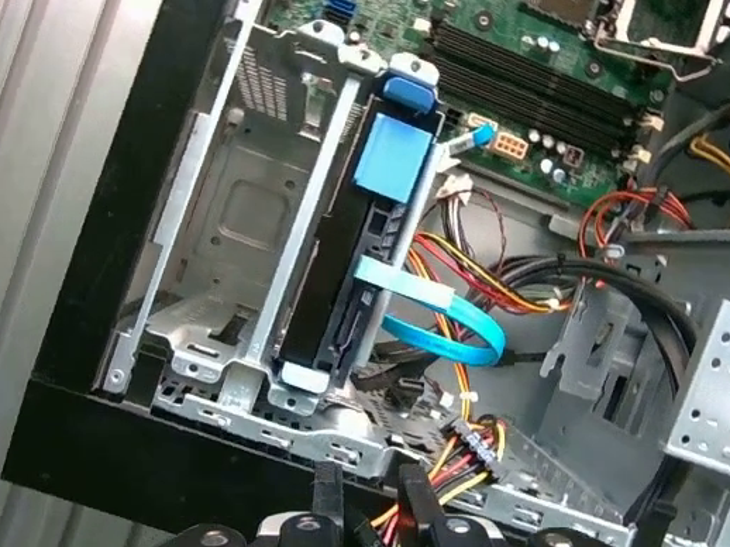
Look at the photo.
Give the depth of the spot at (699, 375) relative to the camera. Measure in centimetres.

20.9 centimeters.

Looking at this photo, what's the depth of the spot at (104, 526)? Measure in centimetres.

34.5 centimeters.

The spot at (639, 230) and the spot at (162, 240): which is further from the camera?

The spot at (639, 230).

Would you say the spot at (598, 182) lies more than 60 centimeters from where the camera is? (yes/no)

No.

Distance from camera: which is greater, the spot at (687, 155) or the spot at (47, 422)?

The spot at (687, 155).

Taking depth into account, what's the distance between the spot at (687, 155) and the spot at (162, 240)? Measure in centimetres.

31.1 centimeters.

